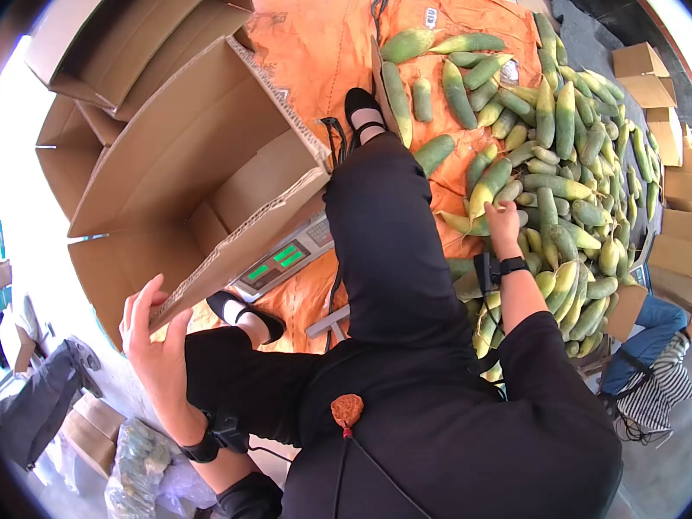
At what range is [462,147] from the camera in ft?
2.069

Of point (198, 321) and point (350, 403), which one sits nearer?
point (350, 403)

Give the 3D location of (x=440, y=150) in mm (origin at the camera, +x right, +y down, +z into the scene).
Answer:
(226, -265, 580)

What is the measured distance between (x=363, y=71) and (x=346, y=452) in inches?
29.60

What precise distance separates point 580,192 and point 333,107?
2.331ft

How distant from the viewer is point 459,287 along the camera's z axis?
0.633 meters

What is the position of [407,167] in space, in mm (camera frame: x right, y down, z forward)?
(63, -95, 258)

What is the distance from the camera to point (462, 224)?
0.609 m

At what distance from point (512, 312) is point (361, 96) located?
0.592 metres

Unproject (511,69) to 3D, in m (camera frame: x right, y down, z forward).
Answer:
(0.531, -0.634, 0.583)

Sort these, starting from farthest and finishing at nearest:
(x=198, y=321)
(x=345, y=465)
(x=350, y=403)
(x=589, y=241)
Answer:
1. (x=198, y=321)
2. (x=589, y=241)
3. (x=350, y=403)
4. (x=345, y=465)

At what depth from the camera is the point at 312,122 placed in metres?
0.586

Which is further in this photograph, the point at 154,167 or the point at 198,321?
the point at 198,321

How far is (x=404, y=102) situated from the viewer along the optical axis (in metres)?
0.565

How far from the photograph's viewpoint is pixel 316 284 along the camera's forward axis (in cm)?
68.6

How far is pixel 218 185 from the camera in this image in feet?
1.673

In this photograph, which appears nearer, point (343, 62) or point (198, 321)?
point (343, 62)

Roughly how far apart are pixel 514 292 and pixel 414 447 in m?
0.302

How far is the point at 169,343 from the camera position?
0.697 ft

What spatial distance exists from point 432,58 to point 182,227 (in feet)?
2.621

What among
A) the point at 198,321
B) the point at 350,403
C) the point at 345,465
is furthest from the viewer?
the point at 198,321

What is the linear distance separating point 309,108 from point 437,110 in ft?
1.110

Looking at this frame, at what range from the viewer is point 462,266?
2.104 ft
